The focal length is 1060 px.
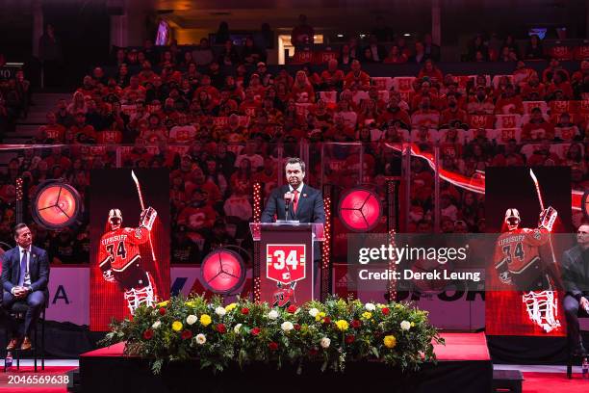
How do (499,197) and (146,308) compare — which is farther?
(499,197)

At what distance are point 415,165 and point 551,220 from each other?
5.26 feet

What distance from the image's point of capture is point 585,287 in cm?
1107

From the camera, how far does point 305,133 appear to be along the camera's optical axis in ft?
48.6

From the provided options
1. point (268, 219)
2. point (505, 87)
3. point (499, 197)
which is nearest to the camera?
point (268, 219)

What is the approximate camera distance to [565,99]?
1659cm

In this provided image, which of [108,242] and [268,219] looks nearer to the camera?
[268,219]

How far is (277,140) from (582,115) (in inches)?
189

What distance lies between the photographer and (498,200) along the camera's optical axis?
11461 mm

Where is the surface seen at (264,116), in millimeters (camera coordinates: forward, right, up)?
(15422, -441, 1169)

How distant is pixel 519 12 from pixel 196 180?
1433 centimetres

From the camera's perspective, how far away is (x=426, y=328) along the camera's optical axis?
7.57 m

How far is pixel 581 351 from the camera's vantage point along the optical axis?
10.7 m

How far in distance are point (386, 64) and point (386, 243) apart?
24.5 feet

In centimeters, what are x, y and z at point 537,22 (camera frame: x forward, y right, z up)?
(2523, 578, 413)

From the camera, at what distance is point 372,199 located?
11664 millimetres

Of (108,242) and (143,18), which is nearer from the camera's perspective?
(108,242)

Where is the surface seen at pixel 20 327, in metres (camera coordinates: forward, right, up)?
(12.07, -3.12, -1.48)

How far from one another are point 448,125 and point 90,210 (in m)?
5.67

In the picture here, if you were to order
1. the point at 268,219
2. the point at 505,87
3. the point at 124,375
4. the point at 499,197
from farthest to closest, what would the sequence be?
the point at 505,87
the point at 499,197
the point at 268,219
the point at 124,375

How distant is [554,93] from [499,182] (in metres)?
5.53

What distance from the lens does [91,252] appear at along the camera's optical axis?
1189 cm

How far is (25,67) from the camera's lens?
21266 millimetres
